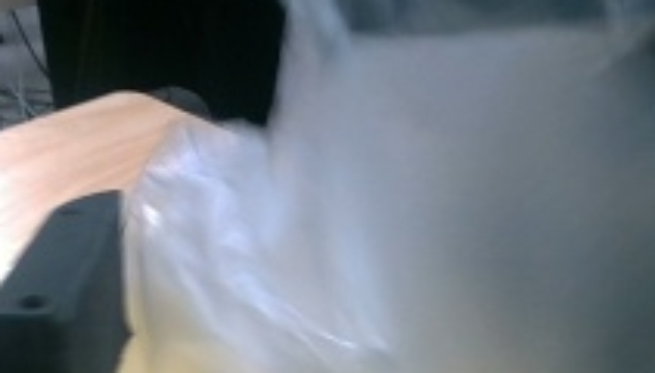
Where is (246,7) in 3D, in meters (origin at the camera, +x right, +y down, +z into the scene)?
(-0.162, -0.349, 1.321)

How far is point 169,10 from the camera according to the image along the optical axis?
59.07 inches

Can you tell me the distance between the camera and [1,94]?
1806 mm

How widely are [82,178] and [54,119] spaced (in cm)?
10.3

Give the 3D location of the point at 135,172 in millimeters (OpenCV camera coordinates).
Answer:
(-149, -11, 505)

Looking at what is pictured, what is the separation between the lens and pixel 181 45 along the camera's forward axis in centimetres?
153.4

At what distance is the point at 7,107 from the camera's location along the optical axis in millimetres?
1756

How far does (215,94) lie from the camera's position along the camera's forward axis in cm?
142.9

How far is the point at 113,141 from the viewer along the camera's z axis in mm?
542

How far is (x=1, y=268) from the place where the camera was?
38.1 centimetres

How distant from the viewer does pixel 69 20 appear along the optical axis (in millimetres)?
1423

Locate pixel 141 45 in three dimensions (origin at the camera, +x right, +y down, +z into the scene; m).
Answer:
(-0.426, -0.323, 1.499)

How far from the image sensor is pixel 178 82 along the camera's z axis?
1.580 metres
